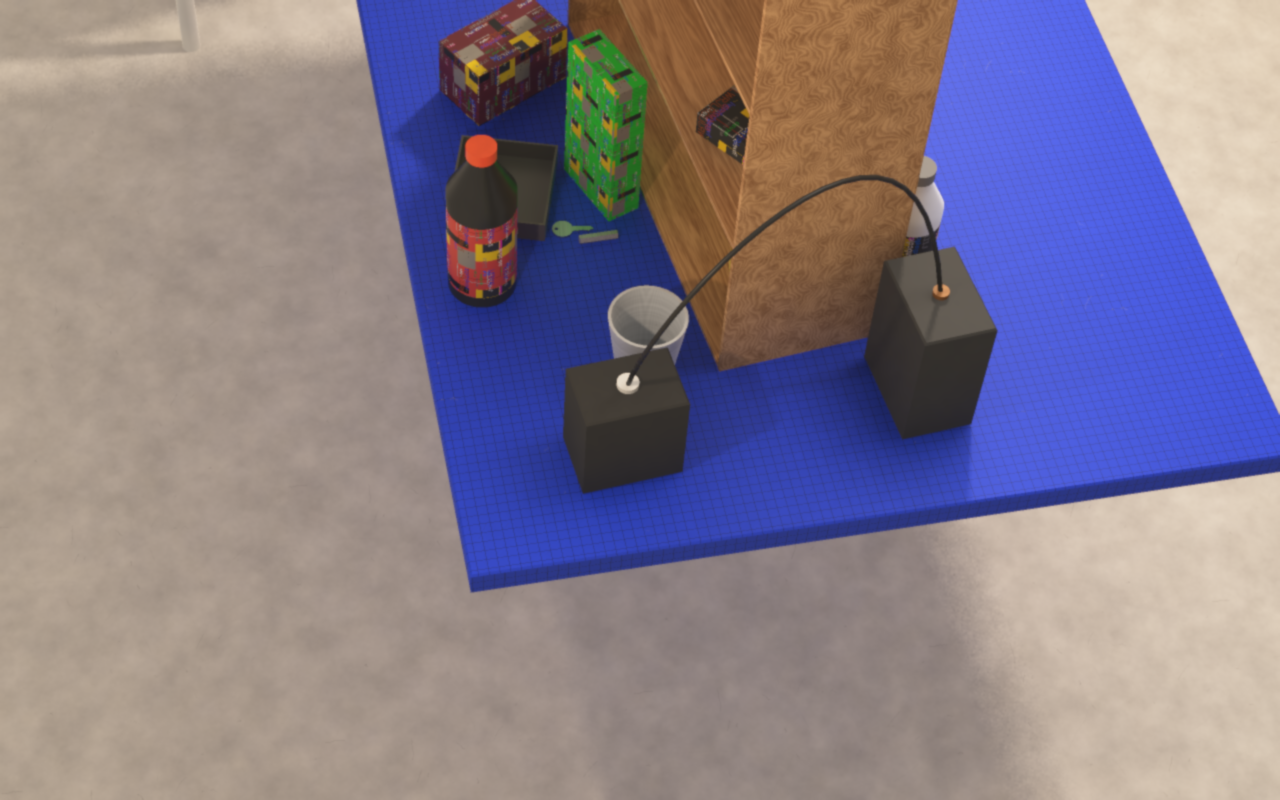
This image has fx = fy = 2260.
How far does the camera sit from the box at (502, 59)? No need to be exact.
2.4m
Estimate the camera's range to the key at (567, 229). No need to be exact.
2.3m
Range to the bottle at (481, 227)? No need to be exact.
2.2m
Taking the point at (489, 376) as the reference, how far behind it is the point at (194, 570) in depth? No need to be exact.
0.8m
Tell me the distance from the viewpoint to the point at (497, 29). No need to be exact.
2.4m
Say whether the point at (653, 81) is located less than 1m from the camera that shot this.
No
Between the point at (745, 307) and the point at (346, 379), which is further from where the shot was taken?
The point at (346, 379)
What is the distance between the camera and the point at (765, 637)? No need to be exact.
3.0m
